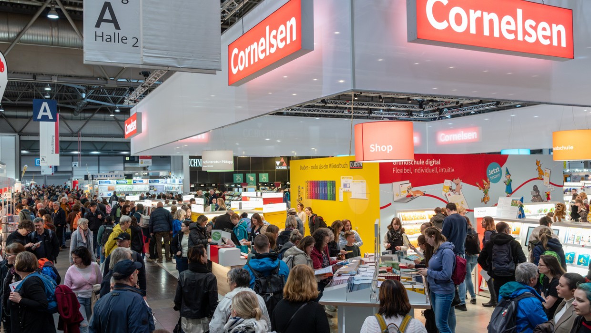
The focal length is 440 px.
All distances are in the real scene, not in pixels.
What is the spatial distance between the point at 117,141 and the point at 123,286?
37.3 meters

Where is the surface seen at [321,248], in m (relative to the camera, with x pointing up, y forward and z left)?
(-0.97, 5.21, -0.31)

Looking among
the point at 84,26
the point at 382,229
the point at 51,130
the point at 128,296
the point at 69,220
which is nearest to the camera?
the point at 128,296

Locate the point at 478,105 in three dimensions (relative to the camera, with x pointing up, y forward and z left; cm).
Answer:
(229, 1650, -683)

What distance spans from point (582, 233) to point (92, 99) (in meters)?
24.7

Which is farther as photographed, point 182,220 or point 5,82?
point 182,220

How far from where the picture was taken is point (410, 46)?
4.81 metres

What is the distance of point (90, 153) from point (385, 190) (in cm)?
3216

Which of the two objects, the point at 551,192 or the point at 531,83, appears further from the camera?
the point at 551,192

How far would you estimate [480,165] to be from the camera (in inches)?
449

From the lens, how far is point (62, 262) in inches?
424

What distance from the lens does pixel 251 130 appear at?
13.8 metres

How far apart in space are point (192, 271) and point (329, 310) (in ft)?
9.06

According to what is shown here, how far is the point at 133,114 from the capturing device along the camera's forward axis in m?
14.3

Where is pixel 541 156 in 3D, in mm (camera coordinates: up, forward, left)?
(300, 12922, -7199)

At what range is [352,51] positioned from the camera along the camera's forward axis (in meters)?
4.46

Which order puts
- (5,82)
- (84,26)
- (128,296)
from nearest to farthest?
(128,296) < (84,26) < (5,82)

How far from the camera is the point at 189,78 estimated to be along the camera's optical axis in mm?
9414

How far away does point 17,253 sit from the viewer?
4402 millimetres

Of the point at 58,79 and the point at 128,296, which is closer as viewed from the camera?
the point at 128,296

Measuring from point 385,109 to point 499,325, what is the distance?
1610 centimetres

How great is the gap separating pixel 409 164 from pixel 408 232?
155 cm

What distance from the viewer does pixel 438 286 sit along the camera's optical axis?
4.62 m
